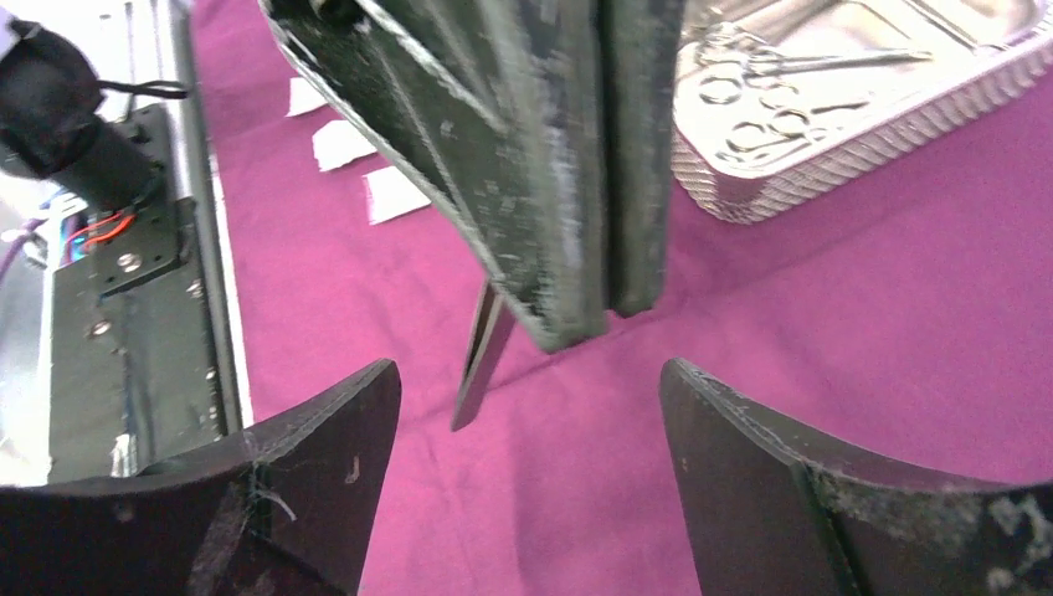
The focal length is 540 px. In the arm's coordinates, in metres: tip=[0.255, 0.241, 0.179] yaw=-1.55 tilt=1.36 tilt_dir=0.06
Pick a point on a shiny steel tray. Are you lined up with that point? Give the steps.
Shiny steel tray: pixel (985, 37)
Where the gripper would land if lowered straight down: (528, 370)
Gap right in the image ≈ 0.283 m
Gap up in the image ≈ 0.270 m
Image right, in the arm's axes = (cos(yaw), sin(yaw)) = (cos(-1.55), sin(-1.55)) = (0.021, -1.000)
Image up, in the arm's axes = (-sin(yaw), cos(yaw)) = (1.000, 0.021)
Move = gap right × image right + gap up × image up = 0.283 × (0.021, -1.000) + 0.270 × (1.000, 0.021) = (0.276, -0.277) m
Goal = tip + move = (0.255, 0.241) + (0.276, -0.277) = (0.531, -0.036) m
Distance to move = √(0.276² + (-0.277)²) = 0.391 m
Lined up (within 0.02 m)? 0.391 ≥ 0.02, so no
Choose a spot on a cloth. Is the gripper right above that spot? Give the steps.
Cloth: pixel (861, 307)
Where the gripper would land if lowered straight down: (528, 370)
Gap right in the image ≈ 0.167 m
Gap up in the image ≈ 0.091 m
Image right, in the arm's axes = (cos(yaw), sin(yaw)) = (cos(-1.55), sin(-1.55)) = (0.021, -1.000)
Image up, in the arm's axes = (-sin(yaw), cos(yaw)) = (1.000, 0.021)
Move = gap right × image right + gap up × image up = 0.167 × (0.021, -1.000) + 0.091 × (1.000, 0.021) = (0.095, -0.165) m
Goal = tip + move = (0.255, 0.241) + (0.095, -0.165) = (0.350, 0.076) m
Distance to move = √(0.095² + (-0.165)²) = 0.190 m
Lined up (within 0.02 m)? 0.190 ≥ 0.02, so no
